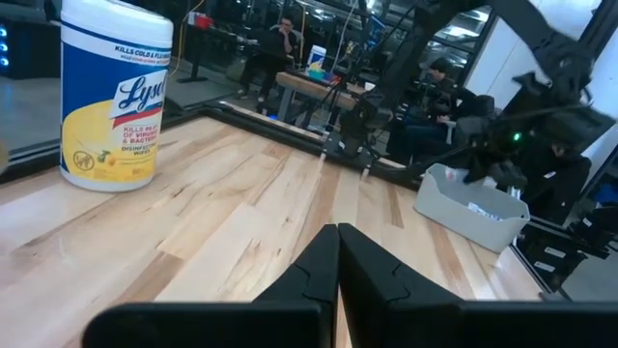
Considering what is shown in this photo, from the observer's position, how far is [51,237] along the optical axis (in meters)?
0.300

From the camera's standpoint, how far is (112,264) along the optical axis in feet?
0.966

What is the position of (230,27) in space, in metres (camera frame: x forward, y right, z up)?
(4.127, -1.072, 1.984)

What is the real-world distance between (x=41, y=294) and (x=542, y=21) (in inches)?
28.14

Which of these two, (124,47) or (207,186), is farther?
(207,186)

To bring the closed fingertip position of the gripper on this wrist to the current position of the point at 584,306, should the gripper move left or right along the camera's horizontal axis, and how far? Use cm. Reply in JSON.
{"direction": "right", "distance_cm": 2.1}

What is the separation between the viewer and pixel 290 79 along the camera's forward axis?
6.661ft

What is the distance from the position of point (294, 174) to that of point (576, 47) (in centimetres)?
49.3

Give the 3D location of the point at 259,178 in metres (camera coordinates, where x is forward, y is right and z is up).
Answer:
(0.555, -0.092, -0.002)

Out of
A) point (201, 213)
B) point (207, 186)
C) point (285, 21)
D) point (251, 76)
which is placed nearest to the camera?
point (201, 213)

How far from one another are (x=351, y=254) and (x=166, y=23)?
1.229 feet

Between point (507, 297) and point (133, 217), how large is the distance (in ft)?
1.711

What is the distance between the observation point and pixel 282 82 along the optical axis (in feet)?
6.699

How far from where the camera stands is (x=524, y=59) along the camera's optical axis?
11.580ft

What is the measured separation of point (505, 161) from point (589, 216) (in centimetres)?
39.1

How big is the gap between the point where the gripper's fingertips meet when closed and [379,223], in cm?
45.2

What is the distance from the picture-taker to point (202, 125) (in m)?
0.712

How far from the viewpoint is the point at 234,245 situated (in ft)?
1.229

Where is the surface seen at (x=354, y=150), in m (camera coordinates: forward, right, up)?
(0.753, 0.105, 0.065)

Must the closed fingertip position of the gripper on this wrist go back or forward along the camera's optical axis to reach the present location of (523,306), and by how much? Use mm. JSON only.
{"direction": "back", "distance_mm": 74}

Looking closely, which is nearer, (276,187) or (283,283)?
(283,283)

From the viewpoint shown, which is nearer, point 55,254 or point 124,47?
point 55,254

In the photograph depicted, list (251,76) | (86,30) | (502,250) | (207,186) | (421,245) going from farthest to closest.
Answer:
(251,76) > (502,250) > (421,245) > (207,186) > (86,30)

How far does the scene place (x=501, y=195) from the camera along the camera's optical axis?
66.2 cm

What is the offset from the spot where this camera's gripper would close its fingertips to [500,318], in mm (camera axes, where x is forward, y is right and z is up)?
(-74, 11, 3)

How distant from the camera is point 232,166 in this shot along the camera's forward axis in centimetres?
56.6

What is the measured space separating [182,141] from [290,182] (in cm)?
22.0
